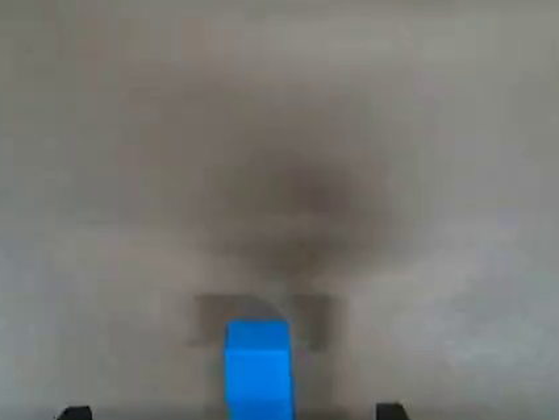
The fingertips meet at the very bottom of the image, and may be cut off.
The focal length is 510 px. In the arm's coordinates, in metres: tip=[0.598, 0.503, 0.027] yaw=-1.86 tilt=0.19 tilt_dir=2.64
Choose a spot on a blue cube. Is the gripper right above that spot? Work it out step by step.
Blue cube: pixel (259, 386)
Spot straight below the gripper: (239, 409)
Offset right in the picture: about 0.008 m
Offset up in the picture: about 0.019 m
Picture right, in the arm's axes = (cos(yaw), sin(yaw)) = (cos(-1.86), sin(-1.86)) = (-0.285, -0.958)
Picture up, in the arm's axes = (-sin(yaw), cos(yaw)) = (0.958, -0.285)
Move = offset right * picture right + offset up * picture up = 0.008 * (-0.285, -0.958) + 0.019 * (0.958, -0.285) = (0.016, -0.013) m
Target = tip + move = (0.598, 0.503) + (0.016, -0.013) = (0.614, 0.490) m
Length of the move = sqrt(0.016^2 + (-0.013)^2) = 0.021 m
Lined up (within 0.02 m)? 0.021 >= 0.02, so no
